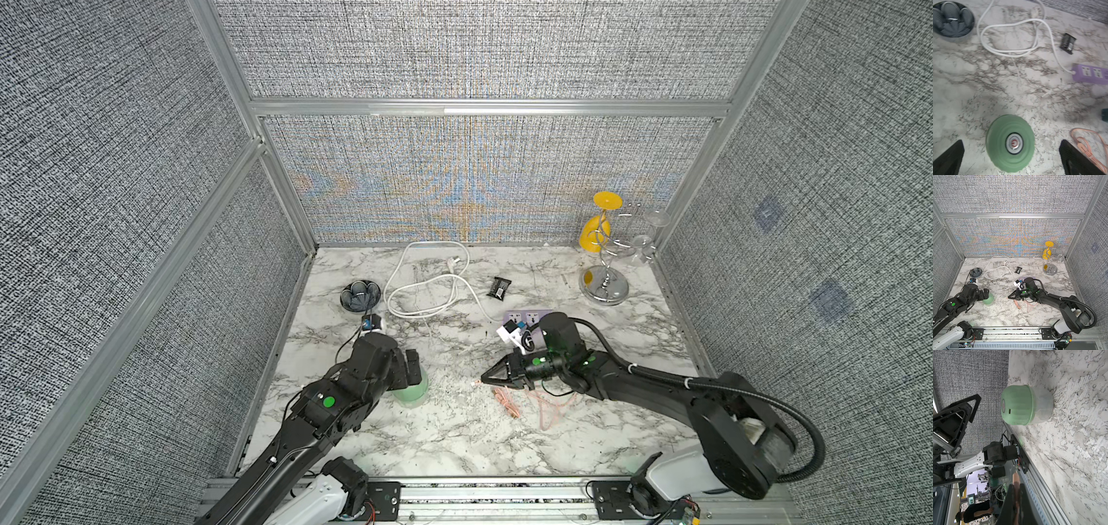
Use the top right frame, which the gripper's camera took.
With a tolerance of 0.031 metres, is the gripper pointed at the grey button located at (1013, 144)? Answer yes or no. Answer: no
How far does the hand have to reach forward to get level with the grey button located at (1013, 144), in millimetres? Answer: approximately 30 millimetres
